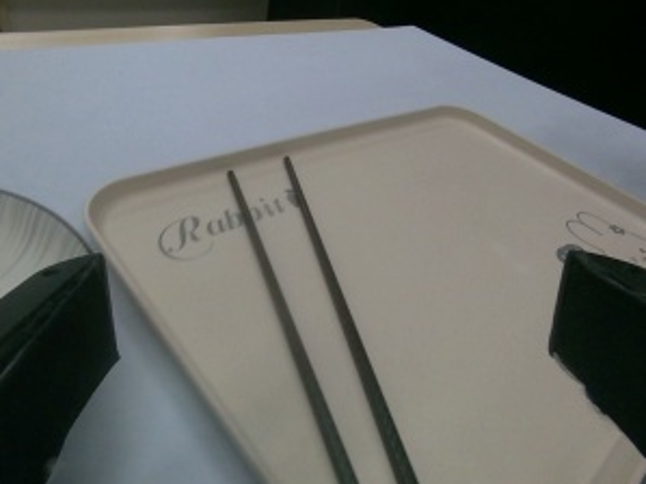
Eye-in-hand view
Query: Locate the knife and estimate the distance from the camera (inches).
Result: I can't tell, because I don't see any knife.
